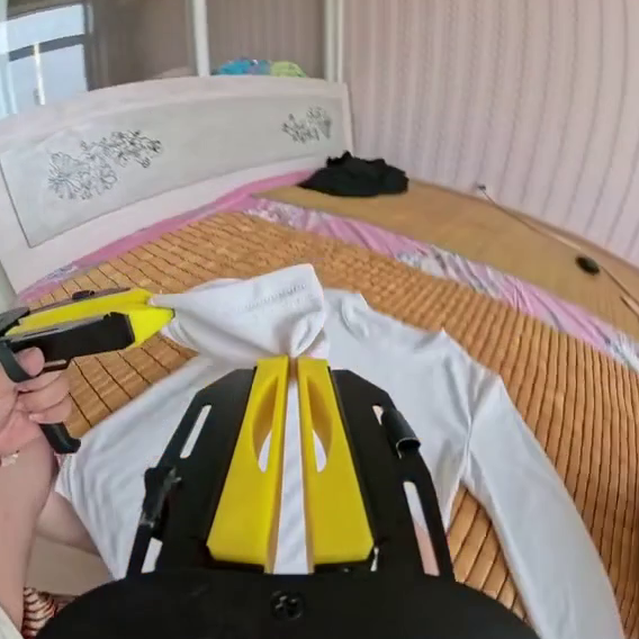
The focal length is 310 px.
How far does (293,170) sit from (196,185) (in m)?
0.64

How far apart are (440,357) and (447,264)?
0.47 meters

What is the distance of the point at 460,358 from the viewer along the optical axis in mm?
628

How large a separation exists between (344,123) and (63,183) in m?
1.77

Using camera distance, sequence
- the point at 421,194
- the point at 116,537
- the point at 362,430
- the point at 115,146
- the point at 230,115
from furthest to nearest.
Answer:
1. the point at 421,194
2. the point at 230,115
3. the point at 115,146
4. the point at 116,537
5. the point at 362,430

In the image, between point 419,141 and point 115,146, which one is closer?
point 115,146

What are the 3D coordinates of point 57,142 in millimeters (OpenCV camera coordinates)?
(-904, -675, 790)

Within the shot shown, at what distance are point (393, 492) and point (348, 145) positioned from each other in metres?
2.38

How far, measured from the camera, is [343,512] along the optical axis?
6.1 centimetres

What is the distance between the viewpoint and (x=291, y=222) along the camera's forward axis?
1.23 m

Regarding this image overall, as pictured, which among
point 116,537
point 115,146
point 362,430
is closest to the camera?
point 362,430

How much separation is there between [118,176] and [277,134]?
2.955 ft

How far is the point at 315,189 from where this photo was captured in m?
1.61

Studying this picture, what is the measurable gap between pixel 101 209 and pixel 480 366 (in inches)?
53.15

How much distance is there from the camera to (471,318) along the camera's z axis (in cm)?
76.0

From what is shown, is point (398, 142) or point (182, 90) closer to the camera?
point (182, 90)

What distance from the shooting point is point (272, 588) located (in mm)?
41

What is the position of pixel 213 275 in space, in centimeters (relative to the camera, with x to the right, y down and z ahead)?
(-30.0, -13.1, 86.3)

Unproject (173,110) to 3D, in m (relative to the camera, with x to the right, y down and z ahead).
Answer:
(-0.592, -0.915, 1.109)

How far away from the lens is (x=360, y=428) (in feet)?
0.28

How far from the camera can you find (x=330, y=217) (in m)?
1.28

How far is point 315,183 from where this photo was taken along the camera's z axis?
160.9 cm

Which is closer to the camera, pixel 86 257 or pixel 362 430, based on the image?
pixel 362 430
